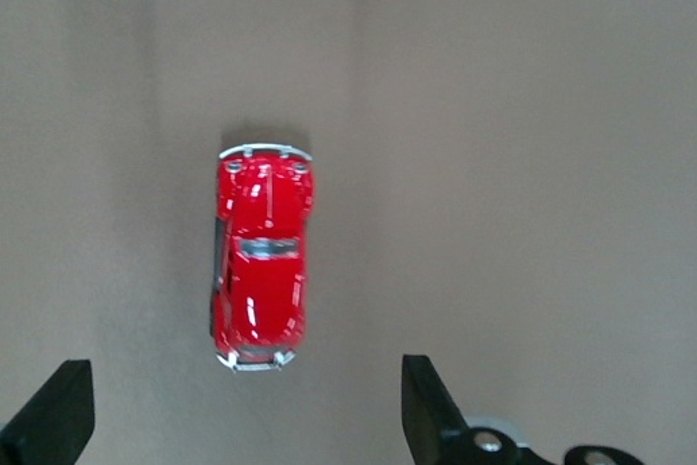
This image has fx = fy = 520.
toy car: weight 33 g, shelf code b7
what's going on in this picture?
a shiny red toy car sits on a plain greyish surface, seen from above, with black gripper fingers poking in at the bottom edge.
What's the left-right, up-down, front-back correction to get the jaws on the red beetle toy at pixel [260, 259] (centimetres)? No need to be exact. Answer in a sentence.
The three-part move needed to put the fingertips on the red beetle toy at pixel [260, 259] is 0 cm to the right, 2 cm up and 7 cm forward.
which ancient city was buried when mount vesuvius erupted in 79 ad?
pompeii
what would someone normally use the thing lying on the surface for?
playing with, or collecting
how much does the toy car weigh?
33 g
